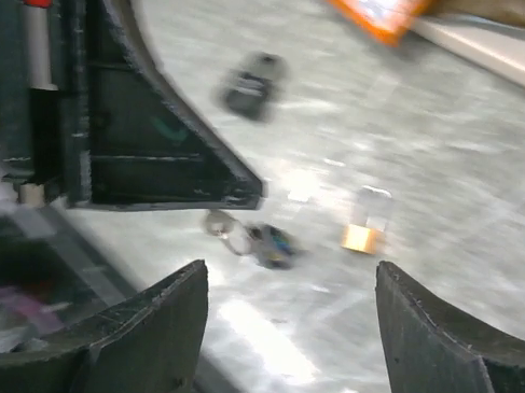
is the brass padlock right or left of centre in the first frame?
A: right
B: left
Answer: A
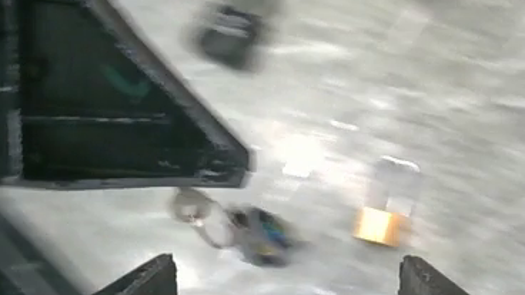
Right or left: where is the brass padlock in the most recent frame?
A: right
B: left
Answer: A
